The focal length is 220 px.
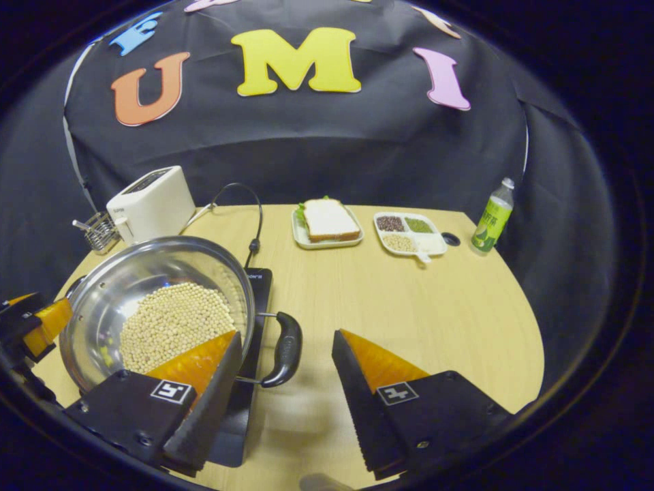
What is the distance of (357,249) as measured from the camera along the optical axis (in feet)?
1.498

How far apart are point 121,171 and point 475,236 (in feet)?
3.565

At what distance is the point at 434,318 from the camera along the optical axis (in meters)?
0.322

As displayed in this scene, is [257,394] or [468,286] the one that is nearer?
[257,394]

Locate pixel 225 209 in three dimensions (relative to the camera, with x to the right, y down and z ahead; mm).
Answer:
(-283, -118, 563)

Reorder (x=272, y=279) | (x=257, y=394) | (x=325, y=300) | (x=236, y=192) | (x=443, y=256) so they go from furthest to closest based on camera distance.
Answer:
(x=236, y=192) → (x=443, y=256) → (x=325, y=300) → (x=272, y=279) → (x=257, y=394)

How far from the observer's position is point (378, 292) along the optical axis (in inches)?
14.46

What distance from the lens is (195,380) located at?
70 millimetres

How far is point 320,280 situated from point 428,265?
0.232 m

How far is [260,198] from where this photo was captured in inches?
26.88

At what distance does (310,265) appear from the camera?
0.413 metres

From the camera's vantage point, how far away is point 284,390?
8.56 inches

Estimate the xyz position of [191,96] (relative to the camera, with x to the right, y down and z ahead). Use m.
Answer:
(-0.373, -0.524, 0.415)

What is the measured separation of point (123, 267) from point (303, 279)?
0.993 feet

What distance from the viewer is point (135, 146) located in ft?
1.377

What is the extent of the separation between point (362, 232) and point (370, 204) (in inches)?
12.06

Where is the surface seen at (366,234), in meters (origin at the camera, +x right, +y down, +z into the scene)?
(0.092, -0.029, 0.502)

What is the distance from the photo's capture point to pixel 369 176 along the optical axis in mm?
674

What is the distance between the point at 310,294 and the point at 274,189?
0.456m

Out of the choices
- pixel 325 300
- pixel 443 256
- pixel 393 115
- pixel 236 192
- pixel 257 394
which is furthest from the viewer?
pixel 236 192

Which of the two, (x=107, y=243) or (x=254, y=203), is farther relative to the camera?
(x=254, y=203)

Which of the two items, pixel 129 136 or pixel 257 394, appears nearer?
pixel 257 394

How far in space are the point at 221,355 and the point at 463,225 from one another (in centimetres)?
68.1
